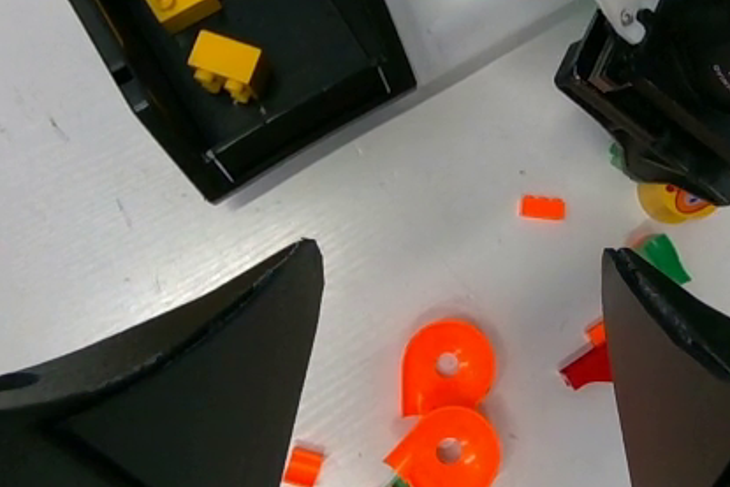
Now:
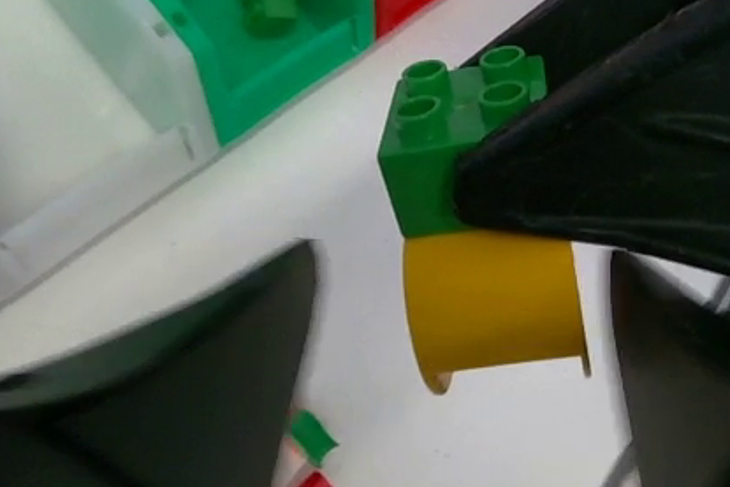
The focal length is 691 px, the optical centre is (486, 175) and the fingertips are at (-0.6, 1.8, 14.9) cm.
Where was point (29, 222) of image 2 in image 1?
[448, 16]
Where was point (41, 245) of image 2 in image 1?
[456, 36]
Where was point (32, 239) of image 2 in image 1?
[450, 30]
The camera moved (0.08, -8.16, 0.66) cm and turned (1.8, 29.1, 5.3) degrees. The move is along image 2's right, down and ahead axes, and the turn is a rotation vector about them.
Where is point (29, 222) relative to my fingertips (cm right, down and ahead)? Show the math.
In image 1: (448, 16)
Lens distortion: small
Without the rotation = (448, 16) rotated by (-1.8, -29.1, -5.3) degrees = (35, 35)
Shift in y = 35 - 222 = -187 px
Pixels from centre = 35 - 175 = -140 px
Depth = (focal length × move down - pixels from centre × move ahead) / shift = (691 × (-8.16) - (-140) × 0.66) / (-187) = (-5638.56 - (-92.4)) / (-187) = -5546.16 / (-187) = 29.7 cm
Right of the camera ≈ -19.9 cm
Down from the camera ≈ 2.1 cm
From the fingertips = (right, down, depth) - fingertips = (-19.9, 2.1, 29.7) - (-0.6, 1.8, 14.9) = (-19.3, 0.3, 14.8) cm
Between the fingers? no
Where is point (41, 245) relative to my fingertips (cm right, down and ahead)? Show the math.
In image 1: (456, 36)
Lens distortion: small
Without the rotation = (456, 36) rotated by (-1.8, -29.1, -5.3) degrees = (48, 59)
Shift in y = 59 - 245 = -186 px
Pixels from centre = 59 - 175 = -116 px
Depth = (focal length × move down - pixels from centre × move ahead) / shift = (691 × (-8.16) - (-116) × 0.66) / (-186) = (-5638.56 - (-76.56)) / (-186) = -5562 / (-186) = 29.9 cm
Right of the camera ≈ -19.5 cm
Down from the camera ≈ 3.1 cm
From the fingertips = (right, down, depth) - fingertips = (-19.5, 3.1, 29.9) - (-0.6, 1.8, 14.9) = (-18.9, 1.3, 15.0) cm
Between the fingers? no
